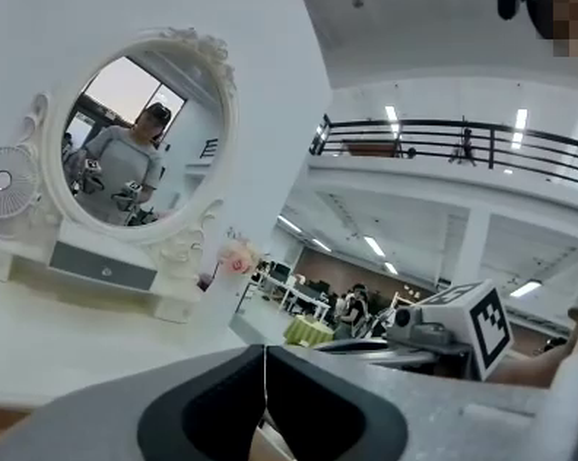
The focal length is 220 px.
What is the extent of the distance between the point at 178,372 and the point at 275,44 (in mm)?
1068

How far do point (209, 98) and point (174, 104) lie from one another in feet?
0.404

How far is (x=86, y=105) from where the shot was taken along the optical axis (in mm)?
398

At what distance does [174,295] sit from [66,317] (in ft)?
0.945

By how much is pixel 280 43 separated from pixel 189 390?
1110 millimetres

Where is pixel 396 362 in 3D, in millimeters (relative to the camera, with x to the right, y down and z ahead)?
(77, 92, 135)

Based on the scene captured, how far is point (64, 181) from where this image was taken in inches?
15.18

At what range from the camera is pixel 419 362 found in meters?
0.136

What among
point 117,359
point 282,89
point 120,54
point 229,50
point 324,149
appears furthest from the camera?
point 324,149

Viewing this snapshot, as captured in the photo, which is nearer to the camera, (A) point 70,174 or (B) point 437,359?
(B) point 437,359

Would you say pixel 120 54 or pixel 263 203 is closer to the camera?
pixel 120 54

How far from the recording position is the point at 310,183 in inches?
132.41

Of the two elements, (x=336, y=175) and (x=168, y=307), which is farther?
(x=336, y=175)

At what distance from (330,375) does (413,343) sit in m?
0.145

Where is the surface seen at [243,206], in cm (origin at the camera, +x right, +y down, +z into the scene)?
(-17.9, -9.6, 84.6)

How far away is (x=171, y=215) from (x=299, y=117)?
0.741m

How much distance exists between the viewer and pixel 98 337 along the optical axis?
1.067 feet

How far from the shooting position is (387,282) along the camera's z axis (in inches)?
232.26

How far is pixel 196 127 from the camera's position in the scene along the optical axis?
0.662 m

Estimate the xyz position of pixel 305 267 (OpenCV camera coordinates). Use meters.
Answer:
(0.501, 1.092, 6.426)

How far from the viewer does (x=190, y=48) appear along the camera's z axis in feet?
1.716

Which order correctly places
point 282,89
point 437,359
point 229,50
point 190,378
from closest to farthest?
1. point 190,378
2. point 437,359
3. point 229,50
4. point 282,89

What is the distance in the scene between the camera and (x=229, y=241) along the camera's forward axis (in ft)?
1.771
